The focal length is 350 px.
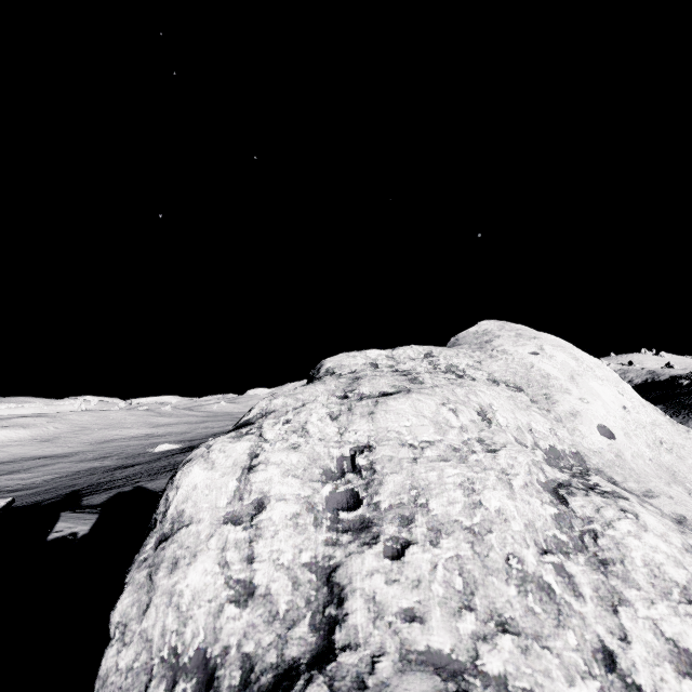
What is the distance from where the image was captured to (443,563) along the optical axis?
0.74 meters

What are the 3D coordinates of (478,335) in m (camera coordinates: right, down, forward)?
(0.92, -0.07, 2.41)

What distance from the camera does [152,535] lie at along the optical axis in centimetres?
93

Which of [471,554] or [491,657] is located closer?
[491,657]

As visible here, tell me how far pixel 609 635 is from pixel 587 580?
10 cm

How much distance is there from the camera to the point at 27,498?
34.3m

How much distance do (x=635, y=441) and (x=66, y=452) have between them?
322 feet

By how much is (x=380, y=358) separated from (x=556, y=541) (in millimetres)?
1109

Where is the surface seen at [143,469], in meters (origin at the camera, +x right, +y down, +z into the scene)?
(-23.46, 14.32, 40.03)

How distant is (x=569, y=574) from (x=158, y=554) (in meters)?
0.96

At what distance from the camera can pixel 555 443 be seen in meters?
1.30

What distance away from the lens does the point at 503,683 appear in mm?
573

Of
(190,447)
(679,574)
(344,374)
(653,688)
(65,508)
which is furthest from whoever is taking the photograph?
(190,447)

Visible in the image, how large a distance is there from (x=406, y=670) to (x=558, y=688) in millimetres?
256

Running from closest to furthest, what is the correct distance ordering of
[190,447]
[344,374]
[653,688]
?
1. [653,688]
2. [344,374]
3. [190,447]

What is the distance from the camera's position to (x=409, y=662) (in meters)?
0.59

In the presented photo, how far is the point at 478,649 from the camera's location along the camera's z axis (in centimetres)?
62

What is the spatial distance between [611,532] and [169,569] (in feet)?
3.48

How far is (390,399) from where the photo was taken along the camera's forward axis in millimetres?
1172

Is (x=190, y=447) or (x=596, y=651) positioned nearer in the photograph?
(x=596, y=651)

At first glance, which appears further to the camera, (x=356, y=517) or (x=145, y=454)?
(x=145, y=454)

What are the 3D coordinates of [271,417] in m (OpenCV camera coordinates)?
(-0.26, 0.25, 1.21)

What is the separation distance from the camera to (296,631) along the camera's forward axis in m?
0.67
